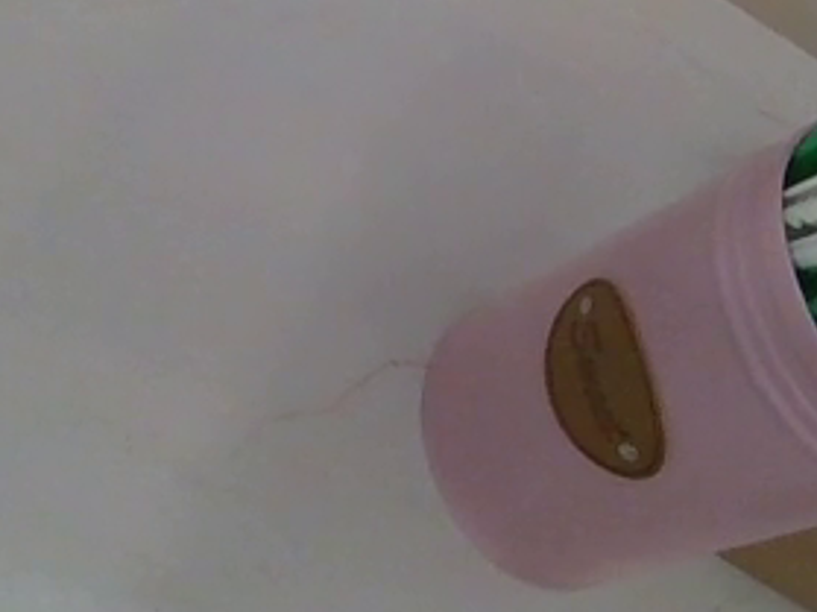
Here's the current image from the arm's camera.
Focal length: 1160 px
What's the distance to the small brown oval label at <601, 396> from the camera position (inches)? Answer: It's 12.9 in away.
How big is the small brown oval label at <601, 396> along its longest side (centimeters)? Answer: 5.4 cm.
